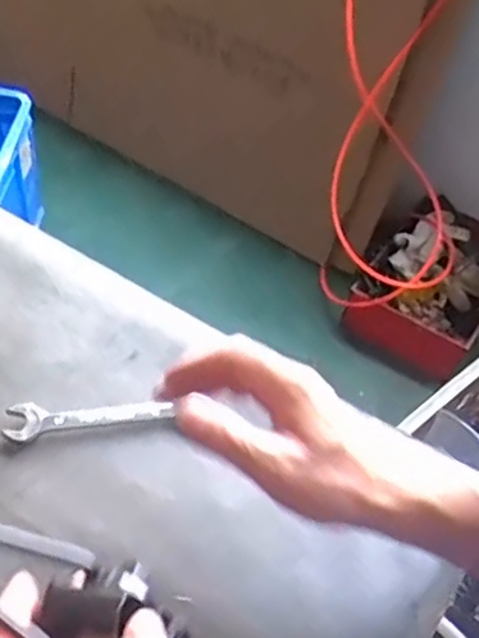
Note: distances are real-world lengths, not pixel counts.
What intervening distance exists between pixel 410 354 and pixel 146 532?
1200 millimetres

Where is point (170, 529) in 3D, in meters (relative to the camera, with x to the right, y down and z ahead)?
(-0.045, 0.139, 0.454)

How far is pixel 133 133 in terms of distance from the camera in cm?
186.5

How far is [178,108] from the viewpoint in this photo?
171.7cm

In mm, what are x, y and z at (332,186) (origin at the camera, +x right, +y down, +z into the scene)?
(186, -260, 1518)

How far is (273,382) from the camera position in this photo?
0.379 m

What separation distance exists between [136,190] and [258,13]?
56.0 cm

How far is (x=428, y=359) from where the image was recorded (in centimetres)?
155.1

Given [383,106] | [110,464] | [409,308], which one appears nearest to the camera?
[110,464]

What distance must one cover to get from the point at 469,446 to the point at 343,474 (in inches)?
9.37

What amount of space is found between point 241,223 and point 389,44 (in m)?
0.592

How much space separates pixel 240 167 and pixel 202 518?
4.324 feet

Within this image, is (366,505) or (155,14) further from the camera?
(155,14)

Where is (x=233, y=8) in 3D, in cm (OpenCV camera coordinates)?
(-1.5, -57.9, 145.2)

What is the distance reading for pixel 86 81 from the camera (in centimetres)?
186.9

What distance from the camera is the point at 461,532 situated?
0.376 metres

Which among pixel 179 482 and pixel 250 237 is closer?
pixel 179 482

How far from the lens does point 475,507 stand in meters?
0.372

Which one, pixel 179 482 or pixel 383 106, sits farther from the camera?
pixel 383 106

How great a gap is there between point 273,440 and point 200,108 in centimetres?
141.0

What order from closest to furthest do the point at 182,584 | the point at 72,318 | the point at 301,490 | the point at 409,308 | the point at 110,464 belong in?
the point at 301,490 < the point at 182,584 < the point at 110,464 < the point at 72,318 < the point at 409,308

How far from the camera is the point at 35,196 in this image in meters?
1.595

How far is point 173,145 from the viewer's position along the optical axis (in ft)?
5.919
